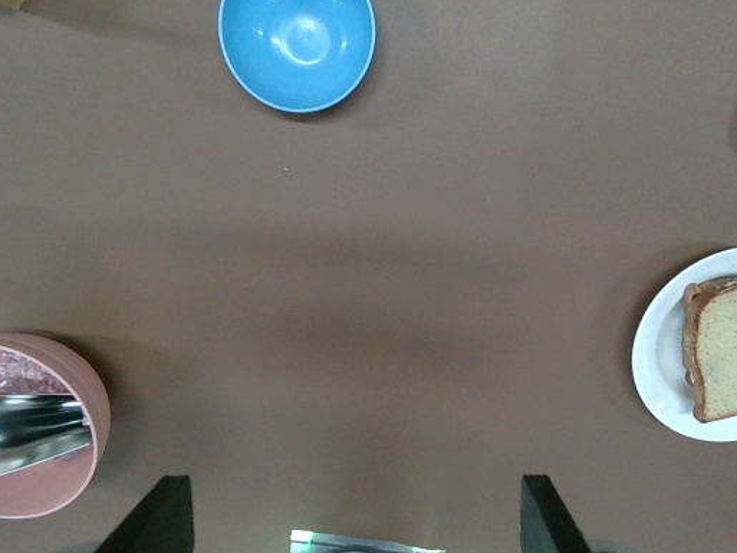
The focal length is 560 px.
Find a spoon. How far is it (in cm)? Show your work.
Position in the image: (2, 434)
Edge pixels: (7, 395), (13, 471)
Size in pixels = √((13 − 7)² + (471 − 395)²) = 76 px
True size ≈ 8.1 cm
Depth = focal length × true size ÷ size in pixels = 560 × 8.1 ÷ 76 = 59.7 cm
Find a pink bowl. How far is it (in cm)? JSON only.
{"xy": [52, 477], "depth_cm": 60.2}
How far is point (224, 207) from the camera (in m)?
0.574
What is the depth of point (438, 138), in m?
0.553
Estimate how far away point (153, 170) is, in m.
0.564
